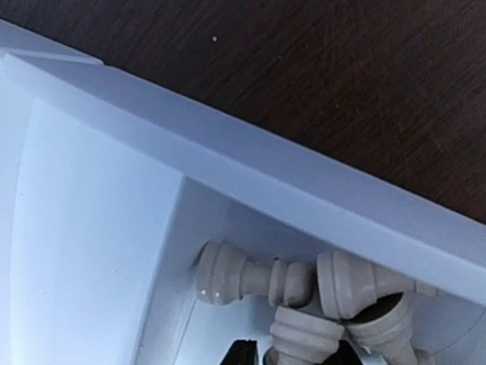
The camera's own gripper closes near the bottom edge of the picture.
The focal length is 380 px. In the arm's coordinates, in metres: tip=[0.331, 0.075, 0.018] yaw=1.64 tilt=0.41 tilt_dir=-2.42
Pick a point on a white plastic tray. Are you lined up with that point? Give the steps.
White plastic tray: pixel (78, 185)
Where the gripper would land: (290, 359)
Offset right in the picture ≈ -0.069 m
Offset up in the picture ≈ 0.045 m
Picture right, in the arm's axes = (cos(yaw), sin(yaw)) = (cos(1.64), sin(1.64)) = (-0.069, 0.998)
Picture up, in the arm's axes = (-sin(yaw), cos(yaw)) = (-0.998, -0.069)
Move = offset right · picture right + offset up · picture up = -0.069 · (-0.069, 0.998) + 0.045 · (-0.998, -0.069) = (-0.040, -0.072) m
New position = tip + move = (0.331, 0.075) + (-0.040, -0.072) = (0.291, 0.003) m
Distance to move = √((-0.040)² + (-0.072)²) = 0.082 m
Lined up (within 0.02 m)? 0.082 ≥ 0.02, so no
